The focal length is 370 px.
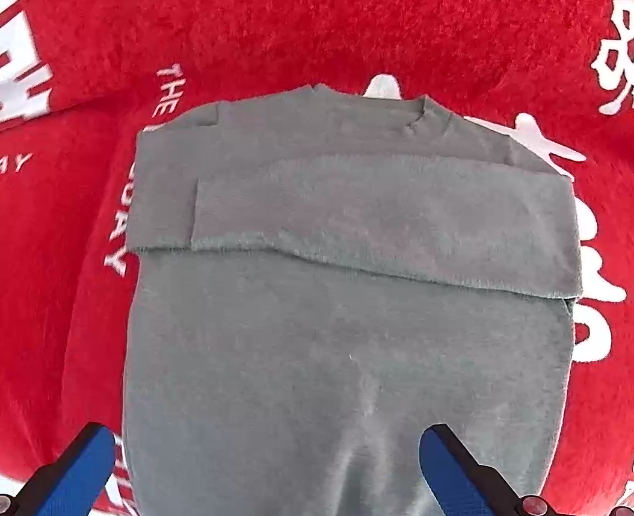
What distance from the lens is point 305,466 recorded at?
0.828 ft

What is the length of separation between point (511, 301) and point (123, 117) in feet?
1.625

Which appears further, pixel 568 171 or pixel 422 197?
pixel 568 171

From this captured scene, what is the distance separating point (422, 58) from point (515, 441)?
39.1 cm

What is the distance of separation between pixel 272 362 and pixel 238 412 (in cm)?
4.8

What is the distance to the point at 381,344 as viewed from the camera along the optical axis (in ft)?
0.936

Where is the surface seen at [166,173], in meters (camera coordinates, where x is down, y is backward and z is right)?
(-0.088, -0.341, -0.145)

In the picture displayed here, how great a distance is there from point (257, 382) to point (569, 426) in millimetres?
307

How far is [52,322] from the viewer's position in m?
0.312

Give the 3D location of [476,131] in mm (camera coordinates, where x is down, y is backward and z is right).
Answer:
(-147, -377, 181)

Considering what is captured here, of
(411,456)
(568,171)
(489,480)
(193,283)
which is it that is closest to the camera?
(489,480)

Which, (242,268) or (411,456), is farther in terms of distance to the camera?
(242,268)

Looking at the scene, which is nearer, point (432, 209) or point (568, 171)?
point (432, 209)

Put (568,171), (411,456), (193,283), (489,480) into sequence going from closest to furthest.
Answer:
(489,480), (411,456), (193,283), (568,171)

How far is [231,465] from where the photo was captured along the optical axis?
25.4 centimetres

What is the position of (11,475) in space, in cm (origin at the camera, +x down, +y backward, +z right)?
(25.5, -27.8, -37.3)

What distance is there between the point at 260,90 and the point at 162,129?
0.122 m

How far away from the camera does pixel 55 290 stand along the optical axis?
324 millimetres

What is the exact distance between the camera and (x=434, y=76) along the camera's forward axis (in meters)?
0.382

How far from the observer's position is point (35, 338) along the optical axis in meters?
0.300

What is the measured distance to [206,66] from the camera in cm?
38.6

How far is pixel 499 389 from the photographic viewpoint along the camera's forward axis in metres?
0.278

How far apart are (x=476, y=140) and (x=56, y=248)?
1.572ft
